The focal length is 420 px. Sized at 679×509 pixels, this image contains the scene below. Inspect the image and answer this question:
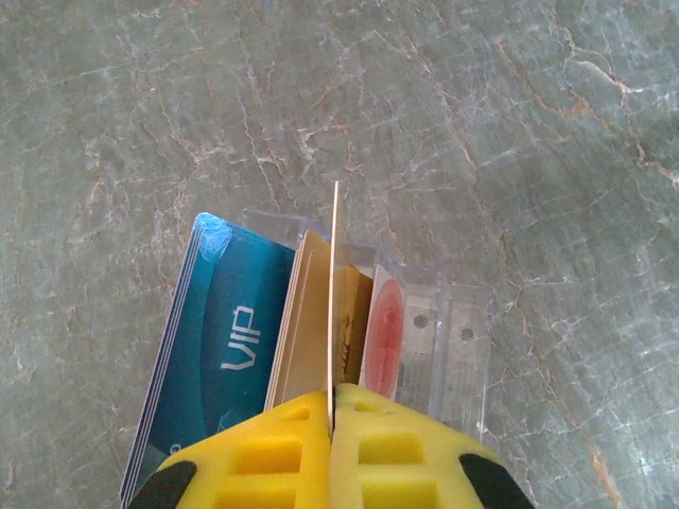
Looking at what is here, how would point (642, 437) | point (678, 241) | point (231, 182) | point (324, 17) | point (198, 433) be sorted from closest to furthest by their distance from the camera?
point (198, 433), point (642, 437), point (678, 241), point (231, 182), point (324, 17)

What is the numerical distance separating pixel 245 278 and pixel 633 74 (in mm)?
258

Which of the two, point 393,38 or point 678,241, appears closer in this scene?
point 678,241

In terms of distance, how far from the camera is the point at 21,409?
0.245 m

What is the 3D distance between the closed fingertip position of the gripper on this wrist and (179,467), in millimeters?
41

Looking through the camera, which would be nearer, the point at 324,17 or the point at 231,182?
the point at 231,182

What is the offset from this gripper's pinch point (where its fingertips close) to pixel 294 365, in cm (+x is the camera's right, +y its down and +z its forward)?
(-1.4, 0.0, 3.9)

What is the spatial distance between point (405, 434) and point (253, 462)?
27mm

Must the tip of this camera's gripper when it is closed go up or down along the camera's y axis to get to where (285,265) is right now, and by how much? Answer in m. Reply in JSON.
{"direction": "up", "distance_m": 0.031}

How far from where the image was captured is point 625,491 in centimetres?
18.5

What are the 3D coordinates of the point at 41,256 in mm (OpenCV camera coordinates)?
(-194, 0, 274)

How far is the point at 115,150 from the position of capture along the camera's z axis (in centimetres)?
29.1

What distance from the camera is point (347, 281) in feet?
0.512

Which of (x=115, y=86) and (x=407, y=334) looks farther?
(x=115, y=86)

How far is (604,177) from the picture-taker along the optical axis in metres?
0.229

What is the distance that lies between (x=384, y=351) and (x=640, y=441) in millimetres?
131

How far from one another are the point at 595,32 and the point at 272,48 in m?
0.210

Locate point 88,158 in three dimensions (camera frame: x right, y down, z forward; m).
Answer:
(-0.174, -0.069, 0.292)

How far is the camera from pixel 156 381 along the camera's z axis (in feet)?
0.389

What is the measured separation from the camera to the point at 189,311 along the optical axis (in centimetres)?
12.5

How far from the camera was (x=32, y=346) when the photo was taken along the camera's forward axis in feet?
0.840

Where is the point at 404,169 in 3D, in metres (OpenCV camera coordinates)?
(0.042, -0.052, 0.250)

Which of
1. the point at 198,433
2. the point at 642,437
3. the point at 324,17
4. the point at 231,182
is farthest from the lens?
the point at 324,17

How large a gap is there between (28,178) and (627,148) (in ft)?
1.277

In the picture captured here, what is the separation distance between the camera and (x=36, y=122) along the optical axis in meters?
0.311

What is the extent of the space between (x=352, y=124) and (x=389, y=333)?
14.9cm

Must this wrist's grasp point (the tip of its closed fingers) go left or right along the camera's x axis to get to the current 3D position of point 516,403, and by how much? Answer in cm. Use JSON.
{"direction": "right", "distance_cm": 8.8}
